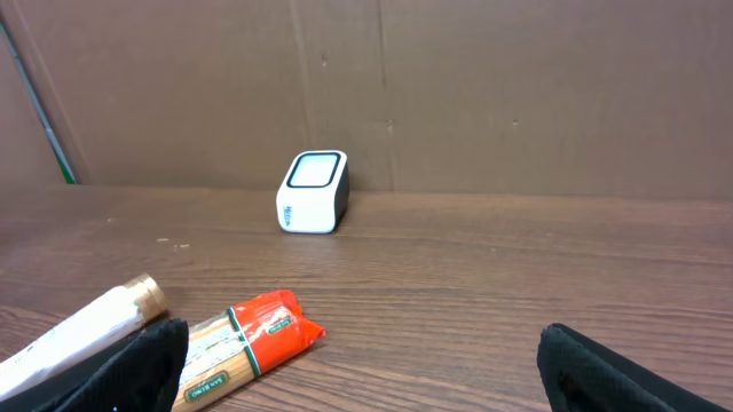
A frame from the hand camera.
From the viewpoint of this photo, the spaghetti bag is thirty-two centimetres away.
To grasp the white barcode scanner, the gripper must open about eleven centimetres.
The picture puts the white barcode scanner at a depth of fifty-four centimetres.
